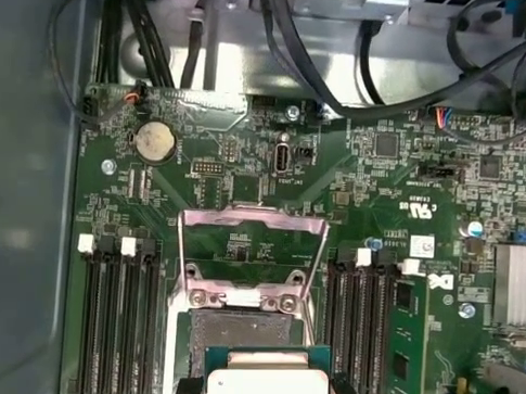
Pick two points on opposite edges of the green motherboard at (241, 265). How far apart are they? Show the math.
True size ≈ 22.6 cm
Endpoints: (71, 262), (500, 271)
Size in the image = √((500 - 71)² + (271 - 262)²) = 429 px
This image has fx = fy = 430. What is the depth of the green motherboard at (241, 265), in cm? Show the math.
Distance = focal length × true size / size in the image = 430 × 22.6 / 429 = 22.7 cm
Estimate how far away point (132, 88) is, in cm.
20.8
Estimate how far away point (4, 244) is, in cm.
15.9
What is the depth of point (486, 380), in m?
0.204
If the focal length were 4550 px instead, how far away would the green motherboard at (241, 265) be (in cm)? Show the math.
Distance = focal length × true size / size in the image = 4550 × 22.6 / 429 = 239.7 cm
